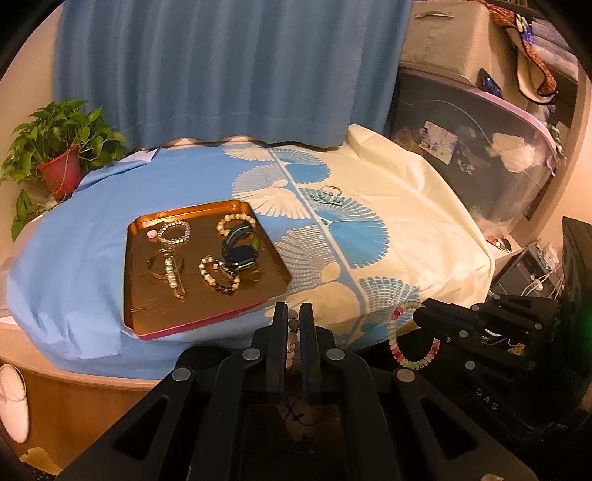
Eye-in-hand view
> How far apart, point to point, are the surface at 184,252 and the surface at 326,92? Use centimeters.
66.4 centimeters
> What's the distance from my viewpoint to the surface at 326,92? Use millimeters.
622 millimeters
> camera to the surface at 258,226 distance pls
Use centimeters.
41.1 centimeters
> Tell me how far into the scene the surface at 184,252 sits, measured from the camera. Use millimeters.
354 millimeters
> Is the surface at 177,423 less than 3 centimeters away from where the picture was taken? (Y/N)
N
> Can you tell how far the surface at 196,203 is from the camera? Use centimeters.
45.6 centimeters
